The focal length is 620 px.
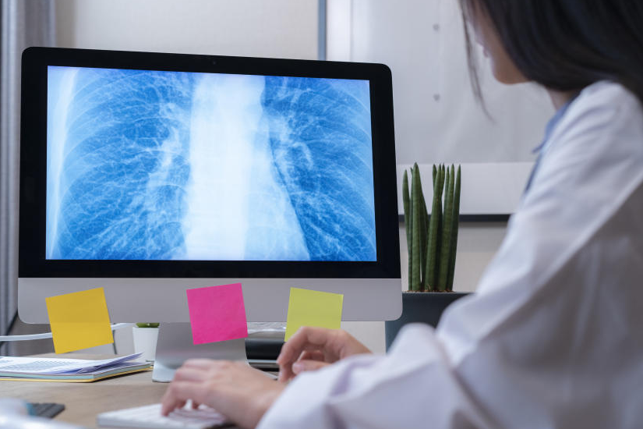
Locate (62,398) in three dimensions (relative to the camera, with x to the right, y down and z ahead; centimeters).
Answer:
(-31, 22, 75)

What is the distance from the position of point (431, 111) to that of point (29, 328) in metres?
1.23

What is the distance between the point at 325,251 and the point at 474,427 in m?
0.58

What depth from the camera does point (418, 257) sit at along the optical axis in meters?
1.12

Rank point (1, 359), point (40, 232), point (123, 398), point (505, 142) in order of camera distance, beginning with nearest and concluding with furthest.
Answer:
point (123, 398), point (40, 232), point (1, 359), point (505, 142)

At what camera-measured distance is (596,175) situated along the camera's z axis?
44 centimetres

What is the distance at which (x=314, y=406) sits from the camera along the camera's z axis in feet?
1.50

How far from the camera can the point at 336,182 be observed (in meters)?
1.00

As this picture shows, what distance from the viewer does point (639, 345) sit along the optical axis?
0.43 metres

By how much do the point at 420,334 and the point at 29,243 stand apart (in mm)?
677

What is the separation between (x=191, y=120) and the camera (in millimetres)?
977

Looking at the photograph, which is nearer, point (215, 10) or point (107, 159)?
point (107, 159)

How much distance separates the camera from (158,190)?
0.95 metres

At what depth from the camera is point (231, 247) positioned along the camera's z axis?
957mm

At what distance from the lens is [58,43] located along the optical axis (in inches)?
73.2

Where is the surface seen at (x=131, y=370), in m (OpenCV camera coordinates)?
(-0.31, 0.25, 1.01)

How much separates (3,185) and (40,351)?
1.54ft

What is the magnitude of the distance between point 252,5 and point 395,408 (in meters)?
1.57

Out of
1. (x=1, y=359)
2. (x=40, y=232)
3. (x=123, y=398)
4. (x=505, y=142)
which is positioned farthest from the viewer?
(x=505, y=142)

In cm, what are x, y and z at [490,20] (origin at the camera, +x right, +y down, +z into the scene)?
(17, -19, 62)

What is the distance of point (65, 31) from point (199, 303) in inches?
51.1

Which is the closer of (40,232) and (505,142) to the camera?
(40,232)

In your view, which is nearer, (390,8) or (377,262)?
(377,262)
